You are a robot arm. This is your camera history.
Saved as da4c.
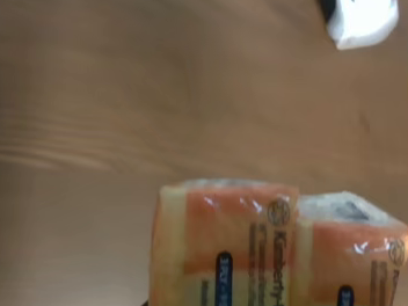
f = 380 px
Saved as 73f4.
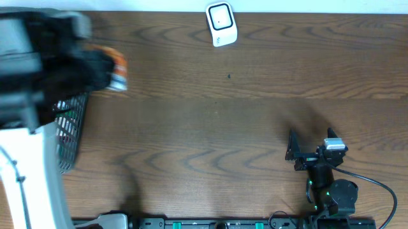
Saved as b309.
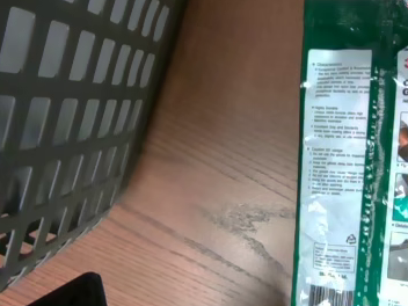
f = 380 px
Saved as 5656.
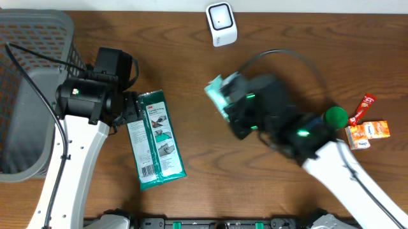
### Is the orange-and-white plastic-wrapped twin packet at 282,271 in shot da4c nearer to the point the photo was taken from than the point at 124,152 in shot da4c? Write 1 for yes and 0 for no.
1

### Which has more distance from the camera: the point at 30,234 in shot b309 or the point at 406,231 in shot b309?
point at 406,231 in shot b309

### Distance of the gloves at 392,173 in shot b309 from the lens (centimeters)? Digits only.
26.9

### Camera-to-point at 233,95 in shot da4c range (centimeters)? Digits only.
50.5

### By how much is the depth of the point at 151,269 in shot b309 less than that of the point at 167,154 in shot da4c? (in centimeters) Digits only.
11.1

